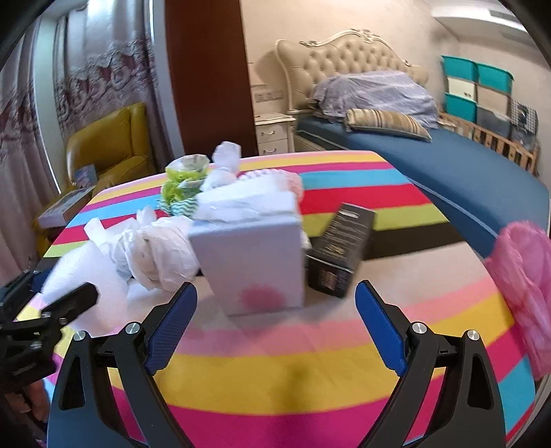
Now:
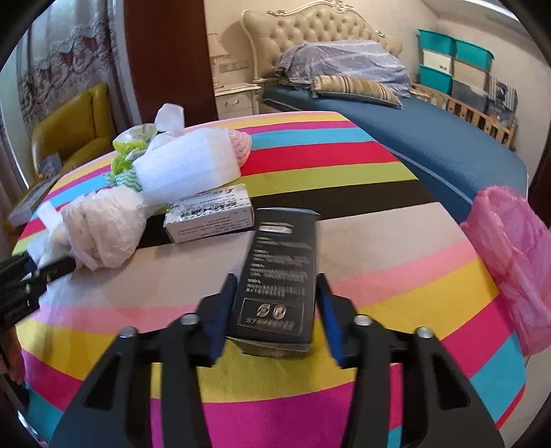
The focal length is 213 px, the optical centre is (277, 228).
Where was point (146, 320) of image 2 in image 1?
[207, 342]
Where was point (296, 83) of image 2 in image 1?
[330, 116]
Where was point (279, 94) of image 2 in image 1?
[313, 126]
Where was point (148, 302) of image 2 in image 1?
[210, 326]
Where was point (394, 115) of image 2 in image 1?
[424, 149]
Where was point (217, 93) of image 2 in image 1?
[255, 123]
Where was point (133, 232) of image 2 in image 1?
[194, 262]
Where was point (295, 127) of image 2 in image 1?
[338, 168]
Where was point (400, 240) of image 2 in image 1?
[432, 278]
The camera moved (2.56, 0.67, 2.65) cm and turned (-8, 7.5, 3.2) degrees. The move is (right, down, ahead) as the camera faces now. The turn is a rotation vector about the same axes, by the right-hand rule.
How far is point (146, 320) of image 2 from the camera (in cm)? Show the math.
Match in image 1: (207, 342)
Lens distortion: too large to triangulate
Depth ≈ 12.4 cm
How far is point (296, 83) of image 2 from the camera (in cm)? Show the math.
Match in image 1: (330, 116)
Lens distortion: too large to triangulate
Depth ≈ 126.0 cm
